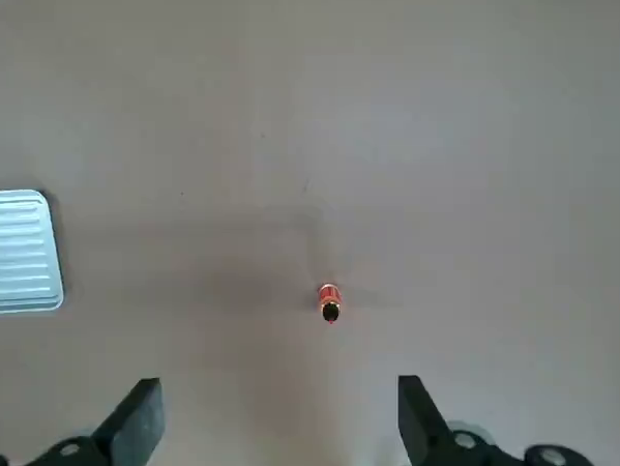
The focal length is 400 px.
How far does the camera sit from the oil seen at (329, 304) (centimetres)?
approx. 58cm
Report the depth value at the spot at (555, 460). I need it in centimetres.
approx. 9cm
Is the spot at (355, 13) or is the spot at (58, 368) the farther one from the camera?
the spot at (58, 368)
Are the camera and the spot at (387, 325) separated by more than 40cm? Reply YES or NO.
YES
